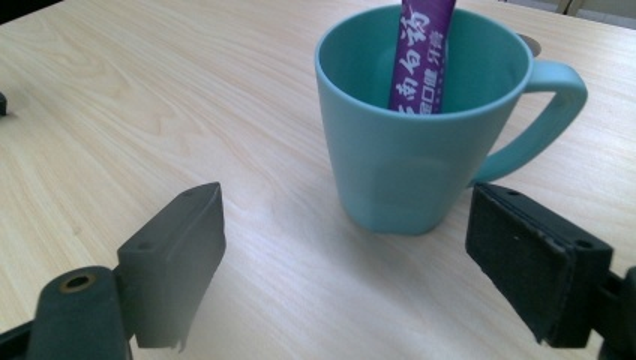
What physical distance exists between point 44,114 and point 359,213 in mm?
316

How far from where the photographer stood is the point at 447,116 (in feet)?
0.360

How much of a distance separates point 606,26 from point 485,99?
0.897 feet

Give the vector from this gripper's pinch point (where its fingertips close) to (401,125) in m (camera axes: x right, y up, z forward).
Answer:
(0.021, 0.026, 0.003)

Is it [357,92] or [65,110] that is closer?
[357,92]

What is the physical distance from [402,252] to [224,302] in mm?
105

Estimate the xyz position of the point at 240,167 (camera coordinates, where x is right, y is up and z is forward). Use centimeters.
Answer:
(-5.7, 0.9, 24.1)

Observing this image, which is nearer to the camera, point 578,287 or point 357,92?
point 578,287

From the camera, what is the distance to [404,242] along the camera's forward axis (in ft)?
0.637

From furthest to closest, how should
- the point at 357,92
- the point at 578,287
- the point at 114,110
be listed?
the point at 114,110 > the point at 357,92 > the point at 578,287

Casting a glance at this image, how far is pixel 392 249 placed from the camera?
192 millimetres

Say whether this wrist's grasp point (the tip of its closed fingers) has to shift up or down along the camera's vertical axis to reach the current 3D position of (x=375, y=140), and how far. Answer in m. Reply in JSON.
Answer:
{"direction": "up", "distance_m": 0.022}

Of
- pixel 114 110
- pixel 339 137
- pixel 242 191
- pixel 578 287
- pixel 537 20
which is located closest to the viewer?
pixel 578 287

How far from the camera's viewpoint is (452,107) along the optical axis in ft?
0.586

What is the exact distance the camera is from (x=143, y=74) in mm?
331

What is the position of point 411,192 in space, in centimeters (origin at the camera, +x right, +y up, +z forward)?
(4.4, -0.6, 15.3)

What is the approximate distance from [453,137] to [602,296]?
0.068 meters

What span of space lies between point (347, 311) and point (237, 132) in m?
0.163

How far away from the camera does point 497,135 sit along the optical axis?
0.439 ft

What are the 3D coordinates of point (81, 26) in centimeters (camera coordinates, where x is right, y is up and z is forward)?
(-30.2, 19.6, 41.4)

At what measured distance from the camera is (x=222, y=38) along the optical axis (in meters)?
0.363

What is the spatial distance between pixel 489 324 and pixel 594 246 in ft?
0.402

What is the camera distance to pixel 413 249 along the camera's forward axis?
0.191m

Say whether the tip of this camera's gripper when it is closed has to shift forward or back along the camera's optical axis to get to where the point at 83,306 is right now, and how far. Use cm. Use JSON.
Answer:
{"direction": "back", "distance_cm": 5.9}

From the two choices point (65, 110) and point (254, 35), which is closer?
point (65, 110)

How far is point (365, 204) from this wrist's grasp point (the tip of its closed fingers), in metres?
0.066

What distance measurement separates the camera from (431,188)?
0.489ft
